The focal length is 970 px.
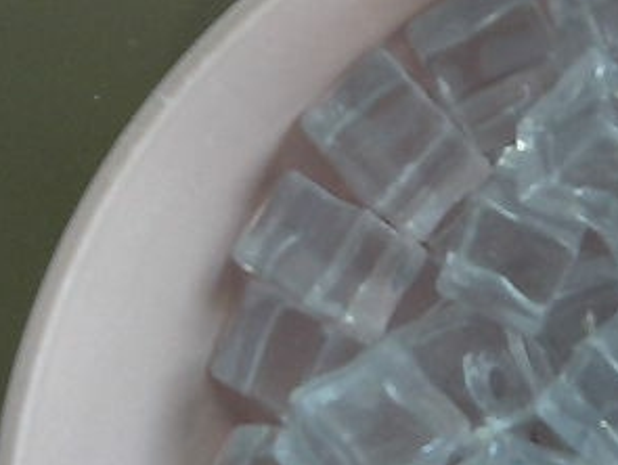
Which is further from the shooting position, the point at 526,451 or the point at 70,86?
the point at 70,86

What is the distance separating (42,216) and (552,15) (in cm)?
13.7

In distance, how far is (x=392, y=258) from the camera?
16.6 centimetres

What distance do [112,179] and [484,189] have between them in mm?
61

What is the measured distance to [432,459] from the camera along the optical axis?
16.4 centimetres

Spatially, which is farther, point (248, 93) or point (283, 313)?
point (283, 313)

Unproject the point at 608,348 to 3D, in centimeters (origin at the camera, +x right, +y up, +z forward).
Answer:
(5.1, -2.0, 16.1)

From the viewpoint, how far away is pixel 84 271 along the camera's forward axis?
0.447 feet

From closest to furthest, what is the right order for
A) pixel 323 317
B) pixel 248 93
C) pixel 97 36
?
pixel 248 93 → pixel 323 317 → pixel 97 36

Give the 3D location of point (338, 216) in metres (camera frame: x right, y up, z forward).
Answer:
(0.005, 0.003, 0.166)

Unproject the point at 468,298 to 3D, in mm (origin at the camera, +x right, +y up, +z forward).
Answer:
(27, -11, 165)

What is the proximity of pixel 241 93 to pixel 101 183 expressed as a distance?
1.02 inches

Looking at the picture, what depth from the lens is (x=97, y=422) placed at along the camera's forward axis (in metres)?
0.15

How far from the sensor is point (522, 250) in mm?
160

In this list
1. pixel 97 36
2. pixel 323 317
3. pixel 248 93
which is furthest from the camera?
pixel 97 36

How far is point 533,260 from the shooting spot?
0.527 feet

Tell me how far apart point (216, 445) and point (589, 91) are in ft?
0.30

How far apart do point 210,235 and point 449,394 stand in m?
0.05

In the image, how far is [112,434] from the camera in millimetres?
157

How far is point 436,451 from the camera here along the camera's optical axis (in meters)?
0.16

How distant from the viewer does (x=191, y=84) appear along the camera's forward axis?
13.3 cm

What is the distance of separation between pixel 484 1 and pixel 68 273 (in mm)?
77
